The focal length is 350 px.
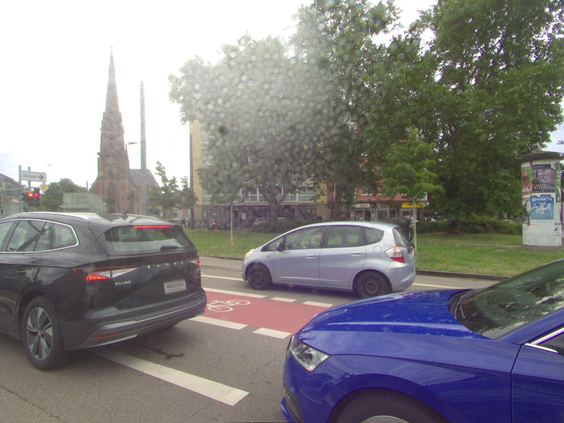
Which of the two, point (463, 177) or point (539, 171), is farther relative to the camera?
point (463, 177)

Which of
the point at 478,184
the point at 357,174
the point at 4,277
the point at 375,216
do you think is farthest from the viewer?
the point at 375,216

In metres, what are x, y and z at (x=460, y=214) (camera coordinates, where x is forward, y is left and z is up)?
(25.05, -12.48, -0.21)

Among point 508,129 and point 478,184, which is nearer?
point 508,129

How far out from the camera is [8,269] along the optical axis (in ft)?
12.3

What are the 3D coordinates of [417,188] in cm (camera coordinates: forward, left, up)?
(1325, -505, 83)

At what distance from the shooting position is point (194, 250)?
4.25m

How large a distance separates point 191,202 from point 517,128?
93.7ft

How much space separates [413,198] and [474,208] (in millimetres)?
13835

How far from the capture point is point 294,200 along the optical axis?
164 feet

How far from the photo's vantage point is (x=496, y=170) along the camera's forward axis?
25270 mm

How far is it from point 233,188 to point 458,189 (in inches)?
733

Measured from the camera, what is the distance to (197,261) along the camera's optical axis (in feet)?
14.3

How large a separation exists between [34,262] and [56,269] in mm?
497

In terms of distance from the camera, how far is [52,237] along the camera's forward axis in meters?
3.74

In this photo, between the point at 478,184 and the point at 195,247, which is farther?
the point at 478,184

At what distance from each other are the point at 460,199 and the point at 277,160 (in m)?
13.6

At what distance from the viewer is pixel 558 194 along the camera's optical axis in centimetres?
1544

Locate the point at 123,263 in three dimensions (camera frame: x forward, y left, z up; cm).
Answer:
(341, 161, -50)

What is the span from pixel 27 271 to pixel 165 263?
1.48m

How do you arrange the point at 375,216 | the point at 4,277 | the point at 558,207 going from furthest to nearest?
the point at 375,216
the point at 558,207
the point at 4,277

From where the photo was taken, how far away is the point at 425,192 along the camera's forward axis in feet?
43.2

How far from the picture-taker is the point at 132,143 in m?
22.6
